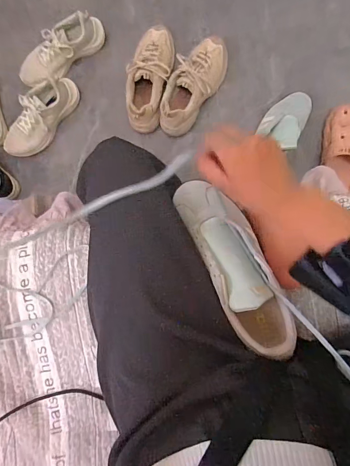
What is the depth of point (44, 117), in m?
0.827
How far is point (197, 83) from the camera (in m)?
0.781
